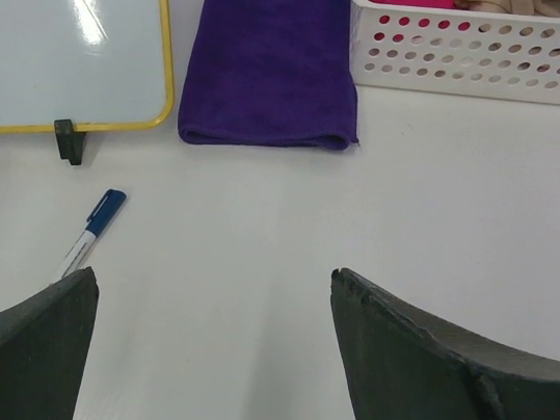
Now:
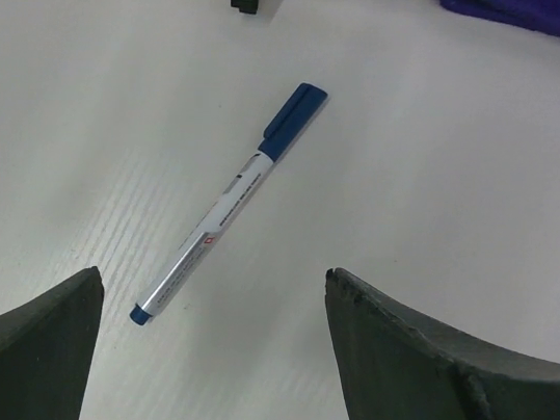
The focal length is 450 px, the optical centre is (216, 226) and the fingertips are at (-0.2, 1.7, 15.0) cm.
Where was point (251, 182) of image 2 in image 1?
[81, 248]
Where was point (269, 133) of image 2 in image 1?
[91, 218]
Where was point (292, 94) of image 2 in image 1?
[103, 195]
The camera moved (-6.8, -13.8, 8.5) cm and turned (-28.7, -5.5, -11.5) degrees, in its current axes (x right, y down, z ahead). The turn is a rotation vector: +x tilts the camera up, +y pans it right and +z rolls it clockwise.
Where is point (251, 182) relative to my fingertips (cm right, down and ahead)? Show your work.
In image 1: (81, 248)
Lens distortion: small
Corrected for the turn = (81, 248) rotated by (28.7, 5.5, 11.5) degrees = (137, -16)
Shift in y = -16 - 182 = -198 px
Pixels from centre = -16 - 226 = -242 px
Depth = (focal length · move down - pixels from centre · move ahead) / shift = (450 · (-13.8) - (-242) · 8.5) / (-198) = (-6210 - (-2057)) / (-198) = -4153 / (-198) = 21.0 cm
Right of the camera = (x - centre x) · depth / focal length = (251 - 216) · 21.0 / 450 = 1.6 cm
Down from the camera = (y - centre y) · depth / focal length = (182 - 226) · 21.0 / 450 = -2.1 cm
From the fingertips = (right, down, depth) - fingertips = (1.6, -2.1, 21.0) - (-0.2, 1.7, 15.0) = (1.8, -3.8, 6.0) cm
Between the fingers? no
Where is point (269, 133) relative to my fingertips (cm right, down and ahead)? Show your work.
In image 1: (91, 218)
Lens distortion: small
Corrected for the turn = (91, 218) rotated by (28.7, 5.5, 11.5) degrees = (150, -52)
Shift in y = -52 - 133 = -185 px
Pixels from centre = -52 - 226 = -278 px
Depth = (focal length · move down - pixels from centre · move ahead) / shift = (450 · (-13.8) - (-278) · 8.5) / (-185) = (-6210 - (-2363)) / (-185) = -3847 / (-185) = 20.8 cm
Right of the camera = (x - centre x) · depth / focal length = (269 - 216) · 20.8 / 450 = 2.4 cm
Down from the camera = (y - centre y) · depth / focal length = (133 - 226) · 20.8 / 450 = -4.3 cm
From the fingertips = (right, down, depth) - fingertips = (2.4, -4.3, 20.8) - (-0.2, 1.7, 15.0) = (2.6, -6.0, 5.8) cm
Between the fingers? no
